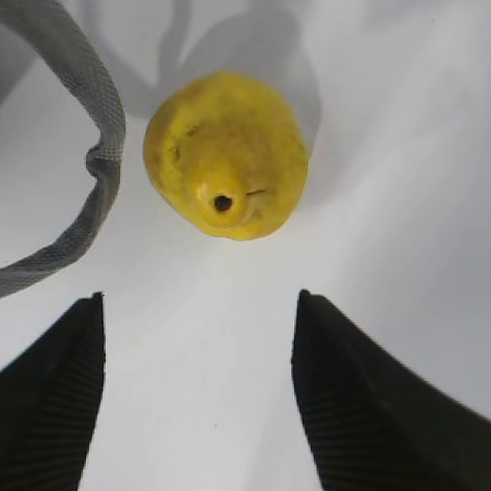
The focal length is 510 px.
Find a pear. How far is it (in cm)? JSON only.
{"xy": [227, 153], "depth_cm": 18.3}
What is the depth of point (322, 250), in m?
0.257
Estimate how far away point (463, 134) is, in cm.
24.5
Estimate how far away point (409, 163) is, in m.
0.247
